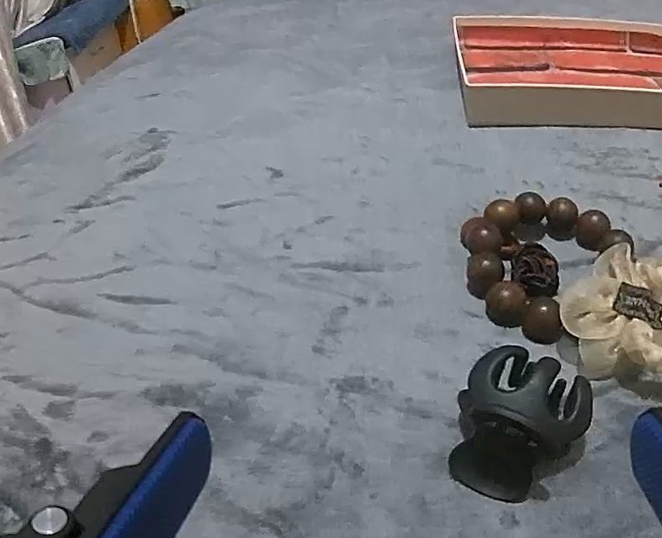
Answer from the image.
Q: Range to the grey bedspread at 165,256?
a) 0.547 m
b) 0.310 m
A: b
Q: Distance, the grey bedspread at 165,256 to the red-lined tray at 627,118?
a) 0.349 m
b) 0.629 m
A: a
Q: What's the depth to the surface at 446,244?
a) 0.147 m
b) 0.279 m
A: b
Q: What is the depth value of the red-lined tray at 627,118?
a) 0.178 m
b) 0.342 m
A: b
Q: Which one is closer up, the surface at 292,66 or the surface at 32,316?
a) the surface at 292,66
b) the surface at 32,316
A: b
